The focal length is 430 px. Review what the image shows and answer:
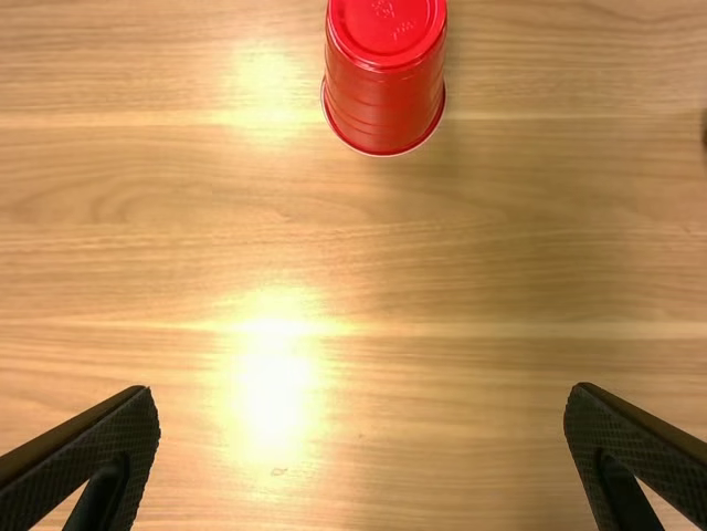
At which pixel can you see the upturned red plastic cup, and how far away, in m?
(386, 72), 0.228 m

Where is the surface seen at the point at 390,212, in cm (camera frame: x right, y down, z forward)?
(2.5, -3.9, 33.1)

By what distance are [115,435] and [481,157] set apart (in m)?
0.312

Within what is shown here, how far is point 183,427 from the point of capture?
334 millimetres

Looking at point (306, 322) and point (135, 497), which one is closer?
point (135, 497)

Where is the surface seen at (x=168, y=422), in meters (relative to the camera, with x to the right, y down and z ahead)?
(-0.147, 0.124, 0.335)

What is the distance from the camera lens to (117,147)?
1.107 ft

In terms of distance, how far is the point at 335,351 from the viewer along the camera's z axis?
33.1cm

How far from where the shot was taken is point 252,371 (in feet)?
1.092

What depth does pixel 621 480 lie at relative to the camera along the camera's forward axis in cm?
6.7

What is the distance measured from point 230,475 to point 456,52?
0.370m

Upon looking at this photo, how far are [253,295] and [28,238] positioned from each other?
7.36 inches

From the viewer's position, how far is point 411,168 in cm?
33.1

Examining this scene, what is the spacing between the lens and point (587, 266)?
1.068ft

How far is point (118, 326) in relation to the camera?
1.104 ft

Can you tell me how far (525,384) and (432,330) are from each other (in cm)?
8.1

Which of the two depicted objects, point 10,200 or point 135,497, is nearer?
point 135,497
